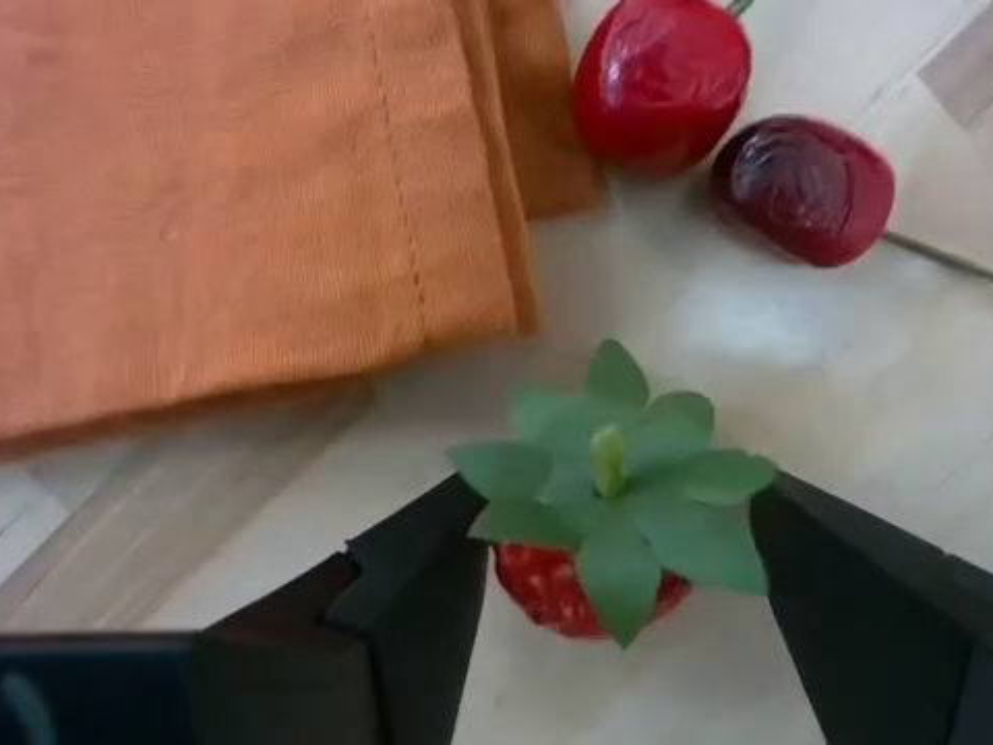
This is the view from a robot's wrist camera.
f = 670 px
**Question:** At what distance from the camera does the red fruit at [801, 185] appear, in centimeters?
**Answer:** about 9 cm

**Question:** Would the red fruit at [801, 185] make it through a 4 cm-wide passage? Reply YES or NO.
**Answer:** YES

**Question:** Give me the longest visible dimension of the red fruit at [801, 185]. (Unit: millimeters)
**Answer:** about 25 mm

